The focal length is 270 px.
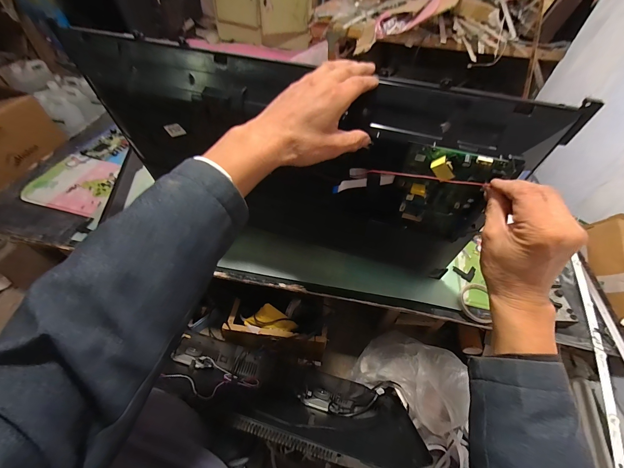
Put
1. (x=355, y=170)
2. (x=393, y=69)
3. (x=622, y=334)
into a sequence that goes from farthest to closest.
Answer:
(x=393, y=69) → (x=622, y=334) → (x=355, y=170)

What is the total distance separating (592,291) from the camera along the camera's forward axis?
61.4 centimetres

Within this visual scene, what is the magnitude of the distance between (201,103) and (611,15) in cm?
120.9

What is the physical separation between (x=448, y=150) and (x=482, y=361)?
0.803 ft

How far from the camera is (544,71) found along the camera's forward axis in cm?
101.6

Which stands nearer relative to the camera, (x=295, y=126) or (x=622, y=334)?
(x=295, y=126)

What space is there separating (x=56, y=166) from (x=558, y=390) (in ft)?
4.061

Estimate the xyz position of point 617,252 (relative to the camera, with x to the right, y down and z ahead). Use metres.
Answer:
(0.706, 0.043, 0.621)

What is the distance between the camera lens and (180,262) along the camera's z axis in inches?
8.52

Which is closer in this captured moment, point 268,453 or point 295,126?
point 295,126

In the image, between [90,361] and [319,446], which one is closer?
[90,361]

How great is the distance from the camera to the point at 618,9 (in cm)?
77.4

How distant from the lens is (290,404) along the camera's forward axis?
0.731 metres

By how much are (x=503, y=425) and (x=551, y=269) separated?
154 mm

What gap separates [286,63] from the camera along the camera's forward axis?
0.398 meters

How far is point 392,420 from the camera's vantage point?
0.617m

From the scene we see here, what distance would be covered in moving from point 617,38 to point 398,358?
1.070 metres

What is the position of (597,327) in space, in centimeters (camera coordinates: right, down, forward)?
(59.8, 19.7, 56.2)

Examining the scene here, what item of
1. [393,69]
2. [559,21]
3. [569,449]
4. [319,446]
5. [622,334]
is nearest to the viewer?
[569,449]

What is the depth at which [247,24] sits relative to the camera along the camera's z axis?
5.796 feet

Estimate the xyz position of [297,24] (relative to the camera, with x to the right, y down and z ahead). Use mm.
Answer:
(-97, -1368, 1757)

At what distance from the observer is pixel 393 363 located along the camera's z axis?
0.654 meters

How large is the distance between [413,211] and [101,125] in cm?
115.2
